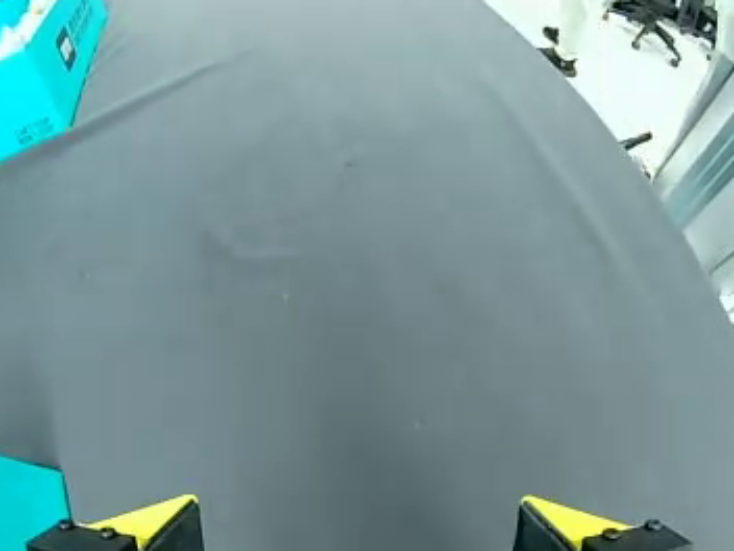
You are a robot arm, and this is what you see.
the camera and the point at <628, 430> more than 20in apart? no
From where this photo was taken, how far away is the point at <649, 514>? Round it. 27cm
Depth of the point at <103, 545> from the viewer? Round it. 6cm
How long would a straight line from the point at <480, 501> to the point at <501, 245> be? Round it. 22cm
